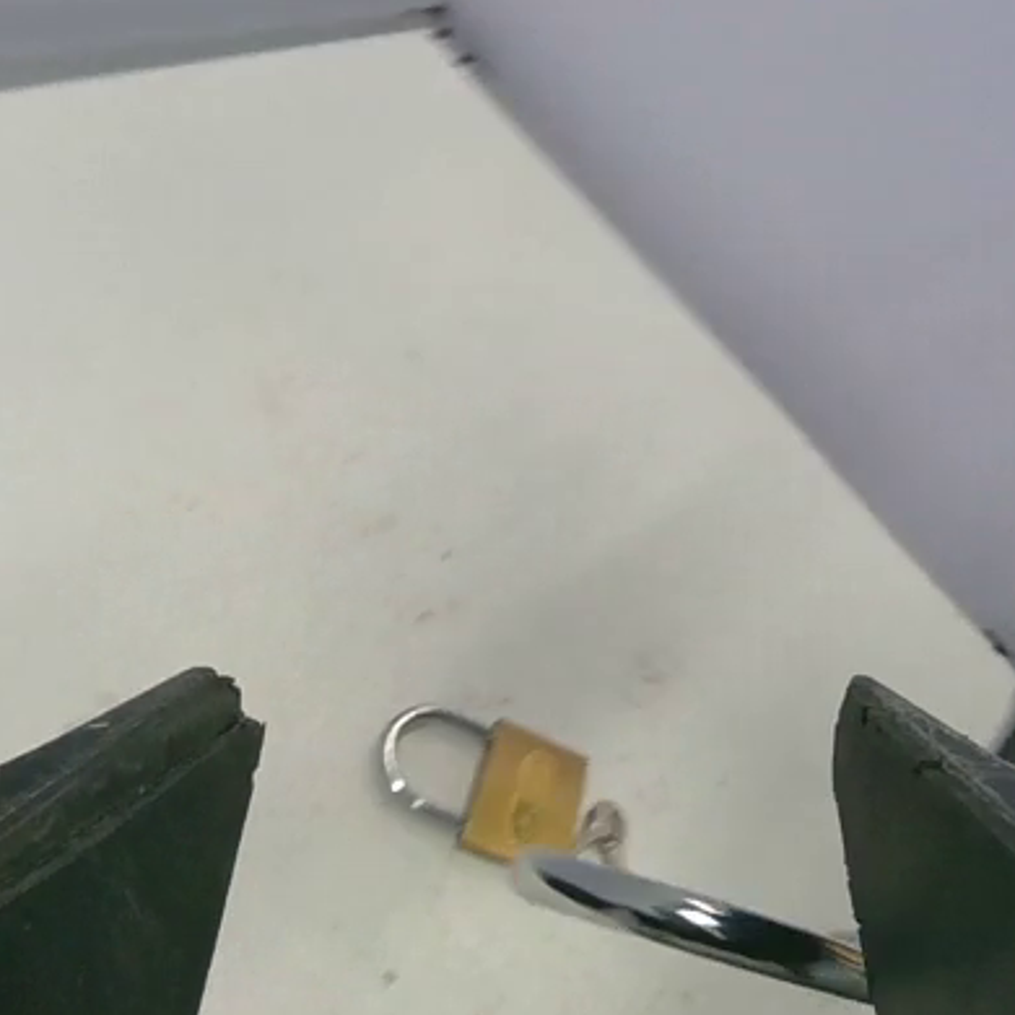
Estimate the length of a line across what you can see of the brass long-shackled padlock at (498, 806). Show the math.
Physical size ~ 6.5 cm
Edge pixels: (488, 858), (515, 726)
Size in the image = sqrt((515 - 488)**2 + (858 - 726)**2) = 135 px
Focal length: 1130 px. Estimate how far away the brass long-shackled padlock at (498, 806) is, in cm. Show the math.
Distance = focal length * physical size / size in the image = 1130 * 6.5 / 135 = 54.4 cm
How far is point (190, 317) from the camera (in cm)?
60.3
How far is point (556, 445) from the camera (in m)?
0.683
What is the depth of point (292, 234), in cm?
67.2
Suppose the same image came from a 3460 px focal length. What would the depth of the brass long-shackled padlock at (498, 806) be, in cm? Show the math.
Distance = focal length * physical size / size in the image = 3460 * 6.5 / 135 = 166.6 cm
